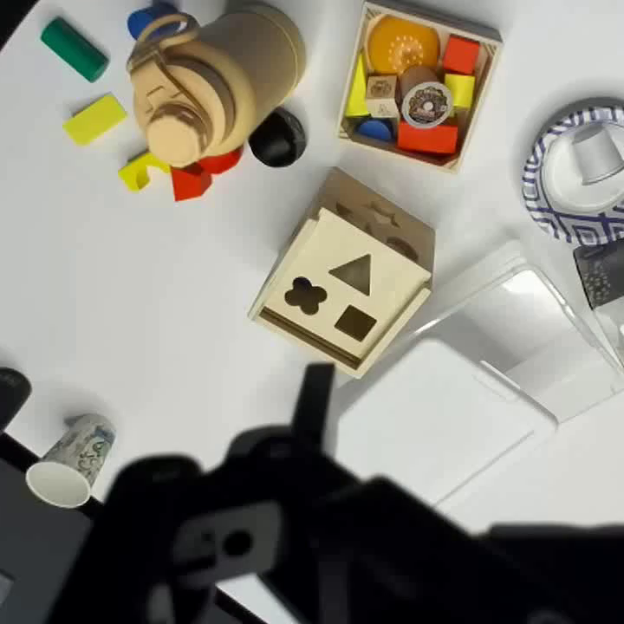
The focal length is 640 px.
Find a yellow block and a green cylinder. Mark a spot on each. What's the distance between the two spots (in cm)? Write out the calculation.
Yellow block: pixel (106, 113), depth ≈ 70.2 cm
Green cylinder: pixel (63, 40), depth ≈ 64.9 cm
Gap across the image ≈ 6.2 cm
Depth gap = 70.2 − 64.9 = 5.3 cm
Total distance = √(gap across the image² + depth gap²) = √(6.2² + 5.3²) = 8.2 cm
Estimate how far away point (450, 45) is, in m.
0.610
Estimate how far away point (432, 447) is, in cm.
76.8
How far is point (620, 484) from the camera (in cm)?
93.9
